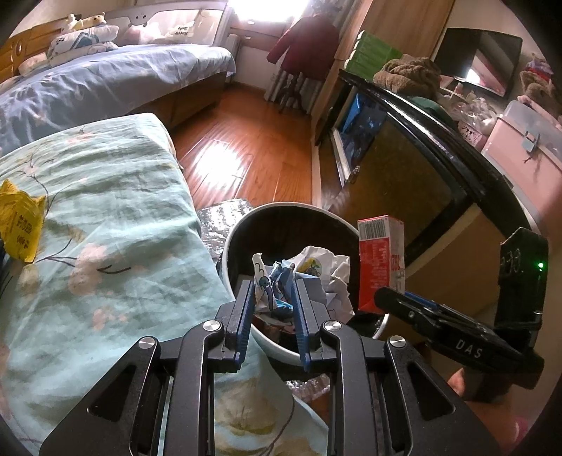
Operator: How far is the wrapper near (272, 284) from me, looking through this camera? Roughly is fine. Tell me briefly.
Robot: The depth is 12 cm.
Operator: Depth difference? the bed near (105, 218) vs. the surface at (245, 406). Roughly is fine. Tell me briefly.
Robot: The bed near (105, 218) sits 5 cm further back.
Operator: Which object has the greater depth, the surface at (117, 343) or the surface at (231, 84)? Tell me briefly.
Robot: Looks like the surface at (231, 84).
Operator: Between the surface at (260, 176) and the surface at (144, 366), what's closest to the camera? Tell me briefly.
Robot: Going with the surface at (144, 366).
Operator: farther from camera: the surface at (160, 215) or the surface at (210, 50)? Tell me briefly.
Robot: The surface at (210, 50) is the farther one.
Operator: dist the bed near (105, 218) to the wrapper near (272, 284)? Roughly is fine. Tell me briefly.
Robot: 15 cm
